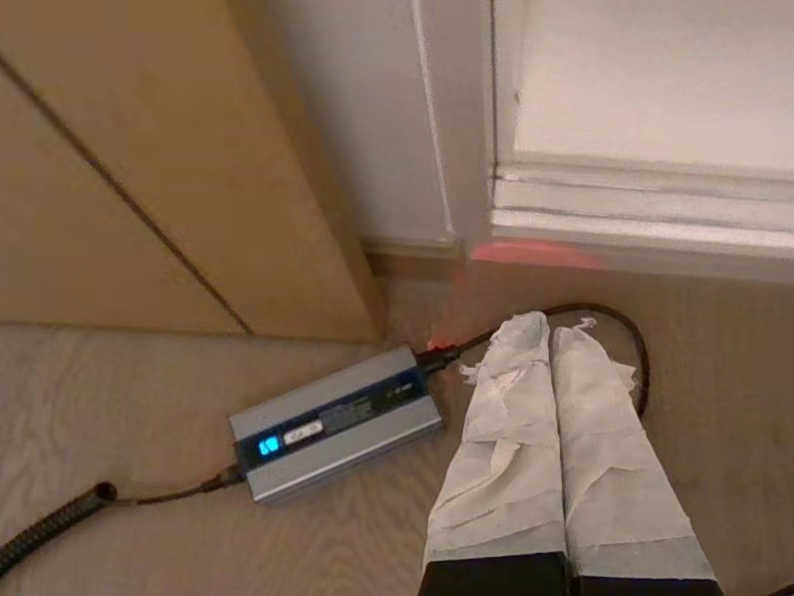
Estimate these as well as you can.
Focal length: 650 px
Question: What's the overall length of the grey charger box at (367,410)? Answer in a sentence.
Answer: It comes to about 209 mm.

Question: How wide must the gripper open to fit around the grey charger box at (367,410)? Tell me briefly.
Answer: 103 mm, roughly.

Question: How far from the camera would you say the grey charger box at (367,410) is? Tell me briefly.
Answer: 685 mm or so.

